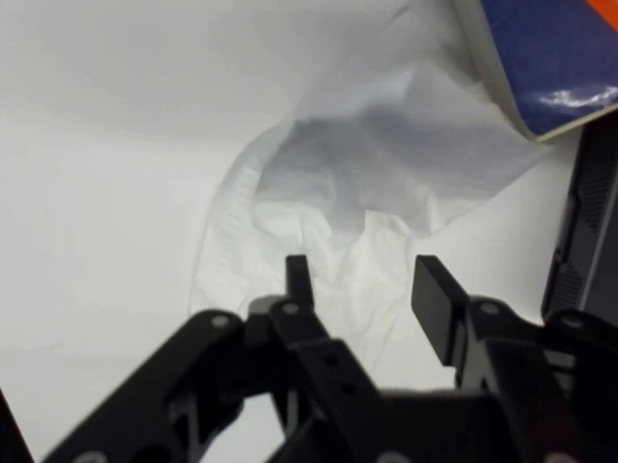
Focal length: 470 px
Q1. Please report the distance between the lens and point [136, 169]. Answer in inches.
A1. 9.1 in.

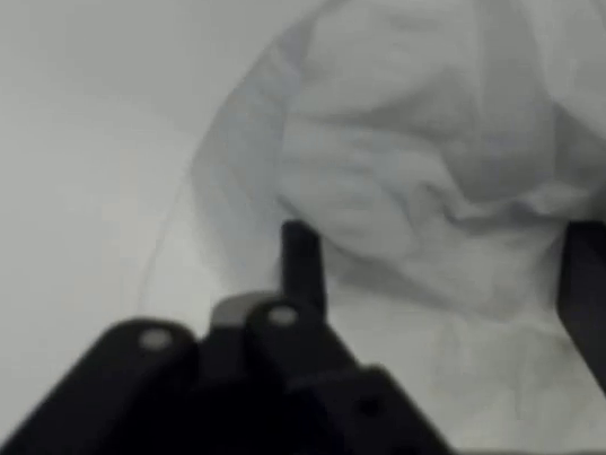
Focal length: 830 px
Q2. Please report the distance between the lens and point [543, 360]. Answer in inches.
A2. 6.6 in.

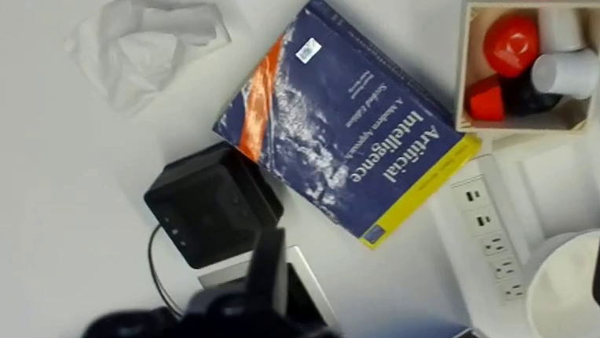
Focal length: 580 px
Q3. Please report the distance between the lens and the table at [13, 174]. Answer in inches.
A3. 31.1 in.

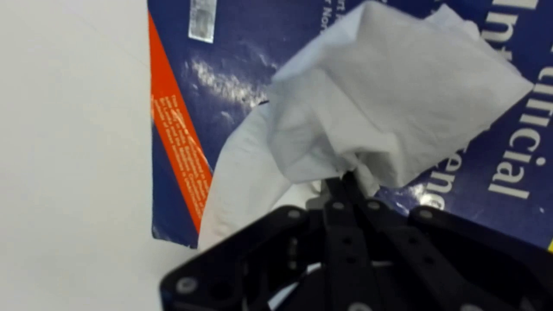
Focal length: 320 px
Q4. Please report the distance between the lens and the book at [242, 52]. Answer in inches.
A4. 6.3 in.

